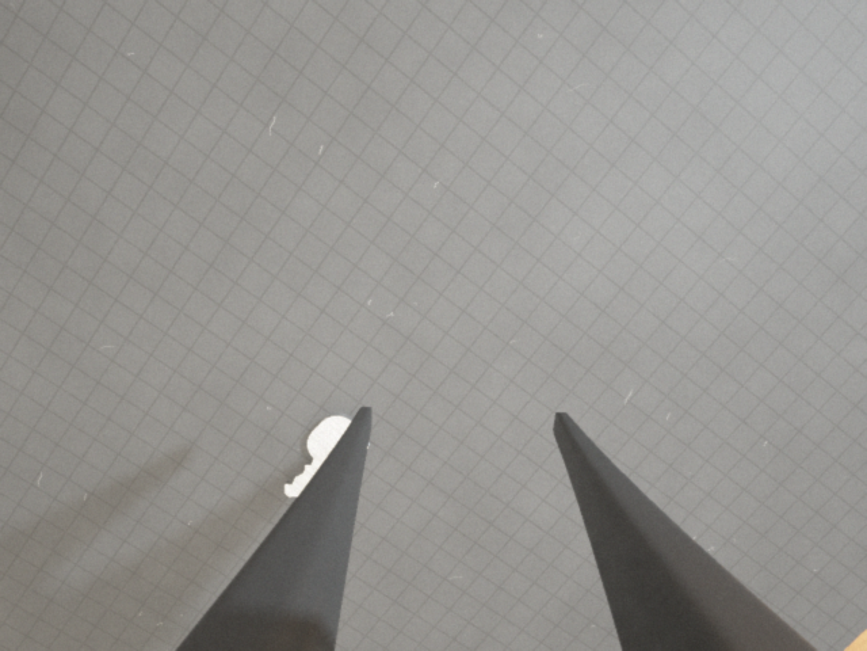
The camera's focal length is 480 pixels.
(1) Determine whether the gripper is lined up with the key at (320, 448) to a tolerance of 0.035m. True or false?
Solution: False.
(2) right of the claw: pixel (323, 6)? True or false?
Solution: False.
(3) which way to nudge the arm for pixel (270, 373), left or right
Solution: Left, as far as I can tell.
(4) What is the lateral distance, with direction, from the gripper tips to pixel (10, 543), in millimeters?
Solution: For pixel (10, 543): 174mm left.
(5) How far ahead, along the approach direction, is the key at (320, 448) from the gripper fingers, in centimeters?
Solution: That'd be 5.2cm.
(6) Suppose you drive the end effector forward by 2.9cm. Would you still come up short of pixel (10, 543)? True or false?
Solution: True.
